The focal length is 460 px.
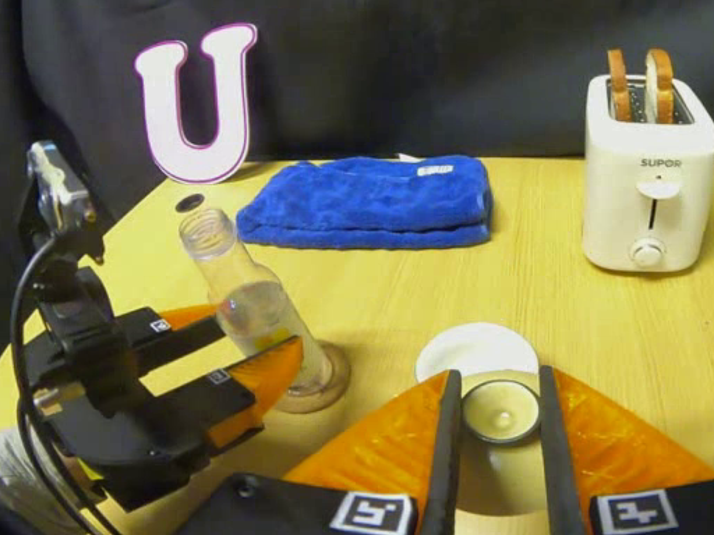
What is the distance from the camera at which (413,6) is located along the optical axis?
0.516 meters

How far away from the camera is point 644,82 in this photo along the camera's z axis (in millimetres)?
394

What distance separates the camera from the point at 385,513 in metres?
0.077

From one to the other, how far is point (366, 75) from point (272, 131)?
236mm

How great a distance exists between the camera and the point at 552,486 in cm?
8.6

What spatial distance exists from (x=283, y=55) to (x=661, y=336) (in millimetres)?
698

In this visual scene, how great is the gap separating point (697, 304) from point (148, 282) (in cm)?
68.4

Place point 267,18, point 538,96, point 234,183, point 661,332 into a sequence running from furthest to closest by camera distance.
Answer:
point 234,183 > point 267,18 > point 538,96 > point 661,332

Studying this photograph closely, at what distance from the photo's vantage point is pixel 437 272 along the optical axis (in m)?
0.487

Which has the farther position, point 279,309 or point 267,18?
point 267,18

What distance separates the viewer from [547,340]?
0.370 metres

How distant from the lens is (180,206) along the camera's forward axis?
767mm

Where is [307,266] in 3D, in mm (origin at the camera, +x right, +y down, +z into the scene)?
(-61, 0, 550)

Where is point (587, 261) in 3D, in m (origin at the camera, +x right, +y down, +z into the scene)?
(0.241, -0.002, 0.430)

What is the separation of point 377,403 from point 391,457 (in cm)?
27.8

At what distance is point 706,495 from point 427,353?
10.93 inches

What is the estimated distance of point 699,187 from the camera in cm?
29.5

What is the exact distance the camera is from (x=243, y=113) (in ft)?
2.370

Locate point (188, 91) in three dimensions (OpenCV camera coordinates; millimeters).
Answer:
(-359, -362, 789)

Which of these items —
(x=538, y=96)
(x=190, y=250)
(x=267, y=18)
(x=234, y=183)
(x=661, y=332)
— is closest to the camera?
(x=190, y=250)

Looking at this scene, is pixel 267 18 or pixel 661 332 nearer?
pixel 661 332

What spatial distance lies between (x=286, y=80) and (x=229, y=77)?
0.111 m

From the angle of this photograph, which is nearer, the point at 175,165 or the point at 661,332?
the point at 661,332
